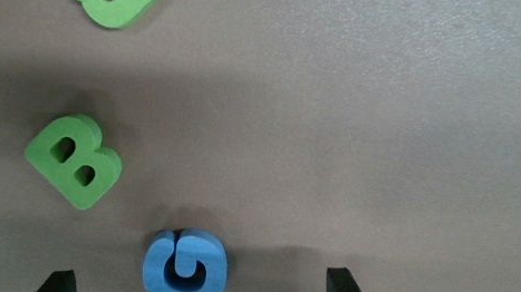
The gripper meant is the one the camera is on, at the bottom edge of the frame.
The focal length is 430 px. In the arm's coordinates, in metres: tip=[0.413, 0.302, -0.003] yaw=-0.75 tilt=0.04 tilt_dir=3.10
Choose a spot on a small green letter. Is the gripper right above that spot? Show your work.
Small green letter: at (67, 153)
Going straight down, the gripper lands at: (201, 277)
Error right in the image ≈ -0.049 m
Error up in the image ≈ 0.048 m
Image right, in the arm's axes = (cos(yaw), sin(yaw)) = (cos(-0.75), sin(-0.75)) = (0.732, -0.682)
Image up, in the arm's axes = (-sin(yaw), cos(yaw)) = (0.682, 0.732)
Move = error right × image right + error up × image up = -0.049 × (0.732, -0.682) + 0.048 × (0.682, 0.732) = (-0.003, 0.069) m
Target = tip + move = (0.413, 0.302) + (-0.003, 0.069) = (0.410, 0.371) m
Distance to move = √((-0.003)² + 0.069²) = 0.069 m
Lined up (within 0.02 m)? 0.069 ≥ 0.02, so no
